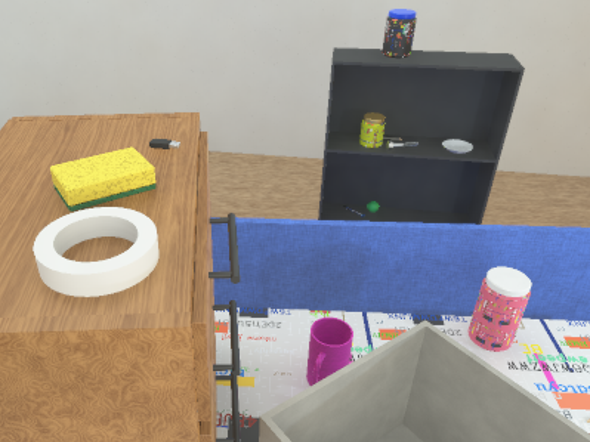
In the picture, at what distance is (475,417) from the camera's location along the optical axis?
31.25 inches

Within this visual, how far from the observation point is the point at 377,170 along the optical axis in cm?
210.7

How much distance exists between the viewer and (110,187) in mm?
573

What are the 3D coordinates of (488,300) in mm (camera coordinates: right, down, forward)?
(348, 146, 1041)

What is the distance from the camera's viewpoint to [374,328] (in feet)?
3.681

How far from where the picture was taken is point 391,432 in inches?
35.83

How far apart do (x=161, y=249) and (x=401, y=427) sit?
23.46 inches

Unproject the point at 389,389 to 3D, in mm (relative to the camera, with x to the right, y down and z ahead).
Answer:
(139, 252, 833)

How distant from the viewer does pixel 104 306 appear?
1.432ft

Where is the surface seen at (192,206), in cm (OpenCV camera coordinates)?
(-11.1, -1.6, 58.1)

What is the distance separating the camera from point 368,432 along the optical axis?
85.8 cm

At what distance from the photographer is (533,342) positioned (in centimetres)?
112.1

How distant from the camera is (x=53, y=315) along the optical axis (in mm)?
423
